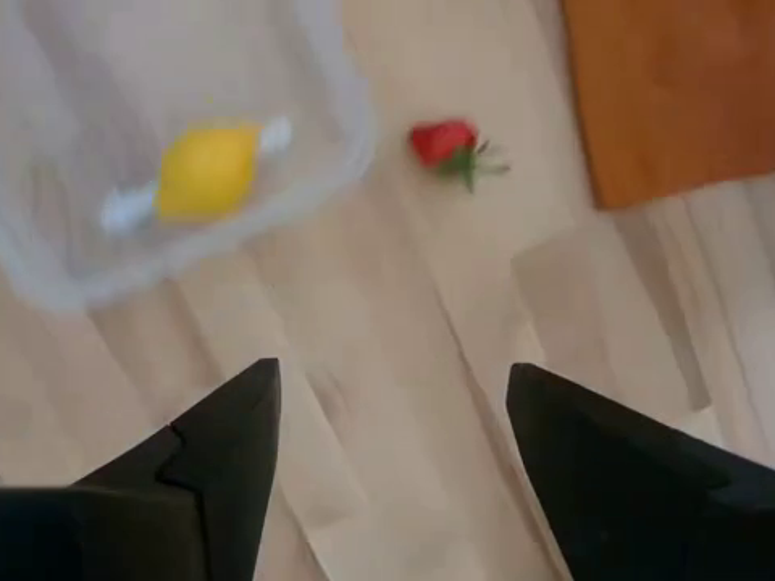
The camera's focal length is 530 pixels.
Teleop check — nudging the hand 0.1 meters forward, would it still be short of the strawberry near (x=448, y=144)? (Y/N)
Y

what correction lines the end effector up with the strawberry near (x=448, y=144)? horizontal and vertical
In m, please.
Roughly 0.05 meters to the right and 0.03 meters up.

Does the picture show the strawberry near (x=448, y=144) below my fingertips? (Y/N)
N.

